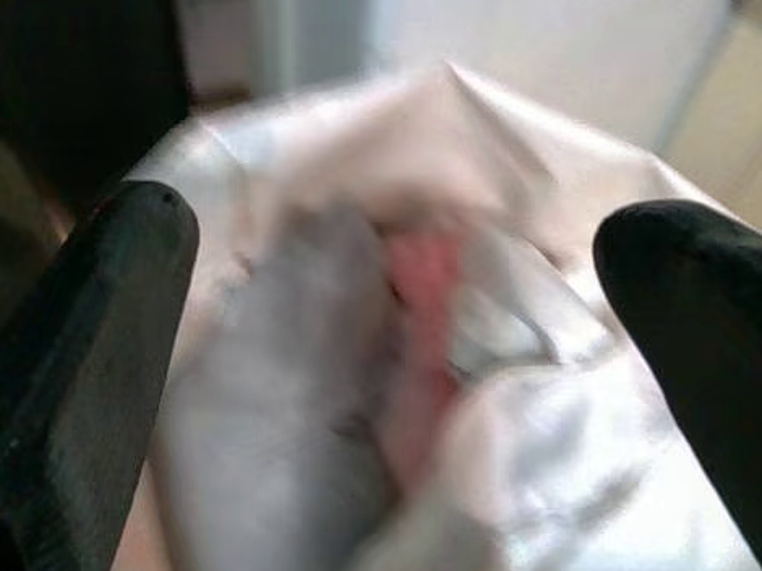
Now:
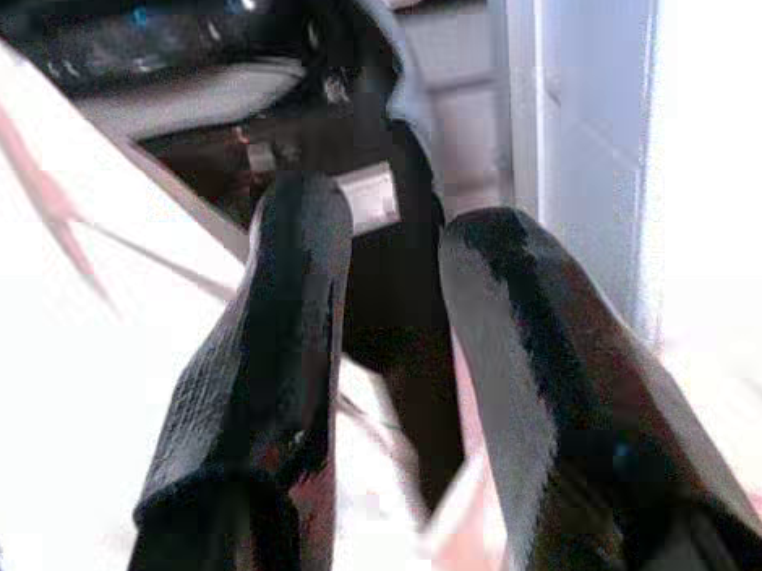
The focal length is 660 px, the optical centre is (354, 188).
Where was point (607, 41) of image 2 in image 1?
out of view
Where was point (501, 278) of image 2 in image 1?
on the gripper
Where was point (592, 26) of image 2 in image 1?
out of view
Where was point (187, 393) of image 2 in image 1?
on the gripper
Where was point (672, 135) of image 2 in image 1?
out of view
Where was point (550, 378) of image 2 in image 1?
on the gripper
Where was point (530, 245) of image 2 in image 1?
on the gripper
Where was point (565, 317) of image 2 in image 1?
on the gripper
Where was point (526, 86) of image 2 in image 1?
out of view
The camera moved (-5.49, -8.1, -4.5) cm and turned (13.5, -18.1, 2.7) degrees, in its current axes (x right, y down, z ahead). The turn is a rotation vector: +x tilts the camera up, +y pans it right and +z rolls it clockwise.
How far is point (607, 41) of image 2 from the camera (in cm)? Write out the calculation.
In image 1: out of view, so can't triangulate
Depth by eye ≈ 32.9 cm
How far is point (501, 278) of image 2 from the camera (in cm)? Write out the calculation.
In image 1: it moves with the camera, so can't triangulate
Depth by eye ≈ 7.6 cm
